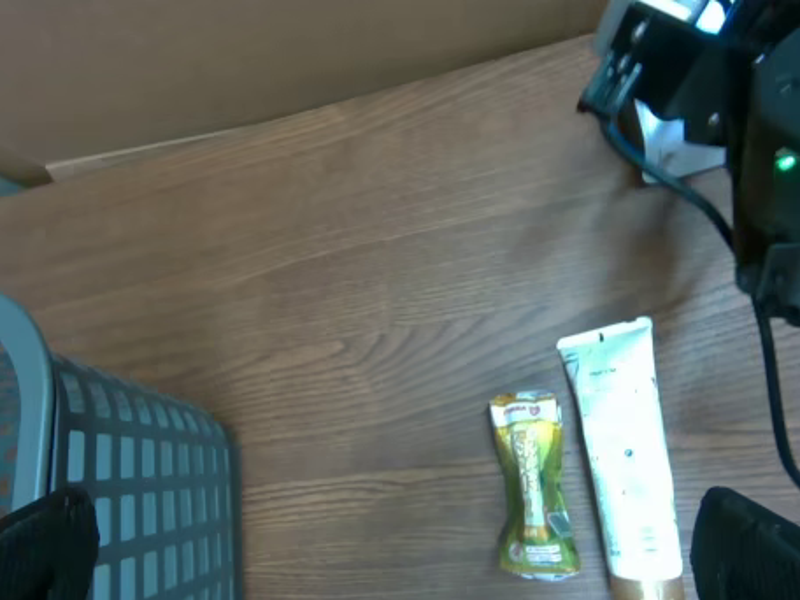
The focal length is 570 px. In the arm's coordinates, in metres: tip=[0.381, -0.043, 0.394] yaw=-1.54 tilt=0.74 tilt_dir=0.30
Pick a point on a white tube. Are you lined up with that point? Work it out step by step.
White tube: at (606, 353)
Going straight down, the gripper lands at: (494, 478)
Error right in the image: about 0.091 m
Error up in the image: about 0.096 m
Image right, in the arm's axes = (cos(yaw), sin(yaw)) = (cos(-1.54), sin(-1.54)) = (0.031, -1.000)
Image up, in the arm's axes = (-sin(yaw), cos(yaw)) = (1.000, 0.031)
Move = error right * image right + error up * image up = 0.091 * (0.031, -1.000) + 0.096 * (1.000, 0.031) = (0.099, -0.088) m
New position = tip + move = (0.381, -0.043) + (0.099, -0.088) = (0.480, -0.131) m
Length of the move = sqrt(0.099^2 + (-0.088)^2) = 0.132 m
Lined up (within 0.02 m)? 0.132 >= 0.02, so no
